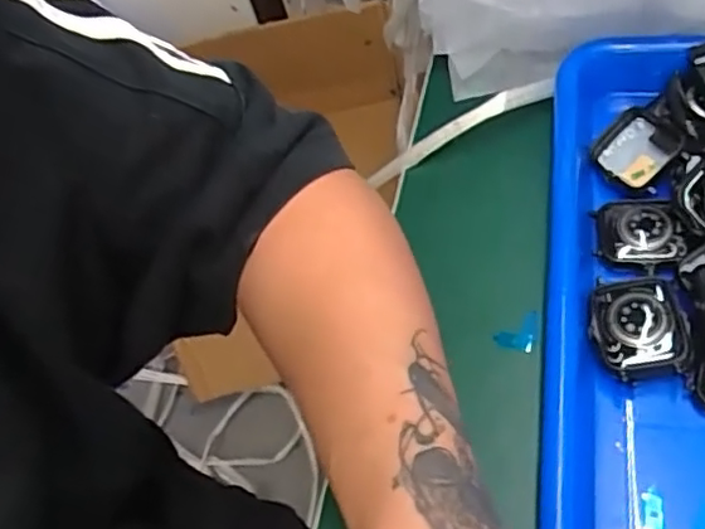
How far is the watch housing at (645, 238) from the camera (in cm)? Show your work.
Endpoints: (595, 234), (686, 234)
Actual size ~ 4.2 cm
Apparent size = 686 - 595 = 91 px
Focal length ~ 740 px
Distance = focal length * actual size / apparent size = 740 * 4.2 / 91 = 34.2 cm
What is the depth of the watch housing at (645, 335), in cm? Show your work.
Endpoints: (639, 278), (639, 377)
Actual size ~ 4.2 cm
Apparent size = 377 - 278 = 99 px
Distance = focal length * actual size / apparent size = 740 * 4.2 / 99 = 31.4 cm
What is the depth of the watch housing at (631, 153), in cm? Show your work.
Endpoints: (660, 121), (608, 175)
Actual size ~ 3.8 cm
Apparent size = sqrt((660 - 608)**2 + (175 - 121)**2) = 75 px
Distance = focal length * actual size / apparent size = 740 * 3.8 / 75 = 37.5 cm
